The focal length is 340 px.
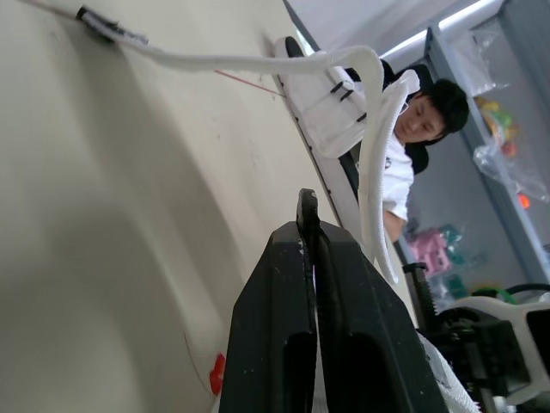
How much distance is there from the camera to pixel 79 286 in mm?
86

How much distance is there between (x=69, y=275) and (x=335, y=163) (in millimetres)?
300

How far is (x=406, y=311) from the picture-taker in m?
0.07

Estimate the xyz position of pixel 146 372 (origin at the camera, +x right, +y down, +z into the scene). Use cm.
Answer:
(-3.6, 4.6, 9.4)

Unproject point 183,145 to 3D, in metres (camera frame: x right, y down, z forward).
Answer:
(-0.042, -0.028, 0.153)

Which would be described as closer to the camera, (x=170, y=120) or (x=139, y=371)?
(x=139, y=371)

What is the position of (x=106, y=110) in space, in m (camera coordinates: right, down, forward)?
(-0.060, -0.034, 0.118)

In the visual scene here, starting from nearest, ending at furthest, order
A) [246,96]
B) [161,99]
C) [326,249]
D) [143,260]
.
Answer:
[326,249] < [143,260] < [161,99] < [246,96]

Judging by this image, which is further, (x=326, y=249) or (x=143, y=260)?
(x=143, y=260)

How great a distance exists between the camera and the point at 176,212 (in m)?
0.13

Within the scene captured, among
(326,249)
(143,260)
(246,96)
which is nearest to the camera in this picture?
(326,249)

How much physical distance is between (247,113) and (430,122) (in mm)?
1086

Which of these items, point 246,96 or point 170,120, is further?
point 246,96

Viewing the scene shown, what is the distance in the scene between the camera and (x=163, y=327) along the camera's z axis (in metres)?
0.10

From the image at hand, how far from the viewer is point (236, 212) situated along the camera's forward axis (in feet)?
0.56

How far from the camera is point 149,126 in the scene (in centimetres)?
13.7

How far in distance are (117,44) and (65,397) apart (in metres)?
0.13

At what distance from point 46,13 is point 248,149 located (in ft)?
0.41

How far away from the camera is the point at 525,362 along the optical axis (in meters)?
0.18

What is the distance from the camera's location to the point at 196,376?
0.353ft

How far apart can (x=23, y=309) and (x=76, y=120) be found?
0.195 feet

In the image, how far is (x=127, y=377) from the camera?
0.290ft

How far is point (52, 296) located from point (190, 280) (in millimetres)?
48
